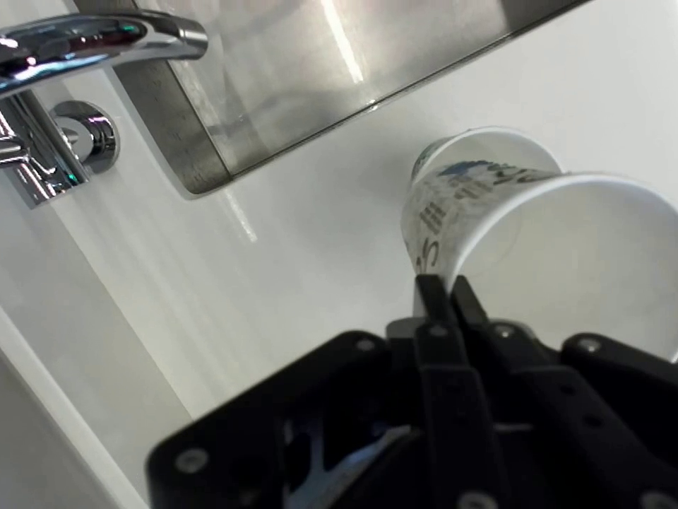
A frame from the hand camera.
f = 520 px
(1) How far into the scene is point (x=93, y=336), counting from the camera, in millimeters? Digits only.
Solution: 395
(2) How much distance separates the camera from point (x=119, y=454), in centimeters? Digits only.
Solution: 36.2
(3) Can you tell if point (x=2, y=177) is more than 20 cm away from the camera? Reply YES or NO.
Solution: YES
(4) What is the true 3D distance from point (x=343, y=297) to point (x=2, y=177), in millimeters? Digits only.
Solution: 265
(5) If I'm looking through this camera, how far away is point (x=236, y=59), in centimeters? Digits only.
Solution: 53.0
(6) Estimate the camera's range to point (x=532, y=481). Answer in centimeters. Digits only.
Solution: 8.3
